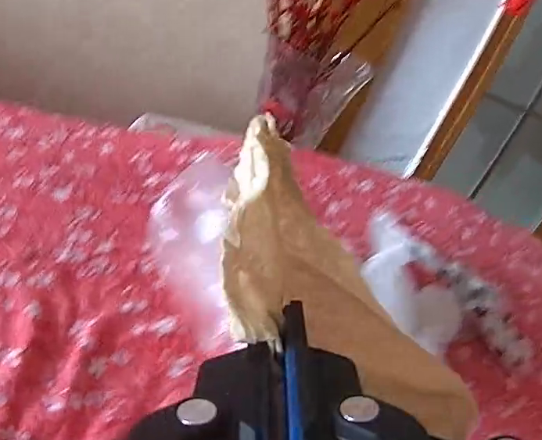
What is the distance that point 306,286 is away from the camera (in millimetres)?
117

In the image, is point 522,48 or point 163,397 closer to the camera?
point 163,397

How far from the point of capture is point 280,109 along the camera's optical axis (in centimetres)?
56.3

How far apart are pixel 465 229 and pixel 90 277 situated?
312 mm

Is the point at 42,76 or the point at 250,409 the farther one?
the point at 42,76

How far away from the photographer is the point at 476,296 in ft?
0.97

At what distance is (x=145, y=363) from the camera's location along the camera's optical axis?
21.5 centimetres

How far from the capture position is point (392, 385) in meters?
0.12

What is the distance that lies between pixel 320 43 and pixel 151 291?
395mm

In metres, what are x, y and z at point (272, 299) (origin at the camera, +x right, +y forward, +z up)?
(0.000, 0.113, -0.019)

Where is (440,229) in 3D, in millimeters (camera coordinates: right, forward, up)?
(142, 385, -9)

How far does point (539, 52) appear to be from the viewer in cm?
124.2

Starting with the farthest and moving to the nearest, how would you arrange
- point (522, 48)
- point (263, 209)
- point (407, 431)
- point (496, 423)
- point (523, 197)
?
point (523, 197) → point (522, 48) → point (496, 423) → point (263, 209) → point (407, 431)

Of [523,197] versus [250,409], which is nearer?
[250,409]

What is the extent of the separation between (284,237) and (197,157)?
0.24m

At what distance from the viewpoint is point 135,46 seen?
0.80 m

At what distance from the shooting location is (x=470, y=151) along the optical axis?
1473mm

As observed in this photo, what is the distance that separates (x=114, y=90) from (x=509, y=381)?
2.652ft

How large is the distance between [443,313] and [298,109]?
348 millimetres

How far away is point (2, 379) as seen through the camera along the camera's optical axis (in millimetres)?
178

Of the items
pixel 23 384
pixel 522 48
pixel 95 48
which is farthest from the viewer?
pixel 522 48

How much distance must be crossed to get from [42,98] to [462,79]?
850 mm

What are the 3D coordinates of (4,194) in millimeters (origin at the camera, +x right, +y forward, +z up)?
(-158, 254, 14)
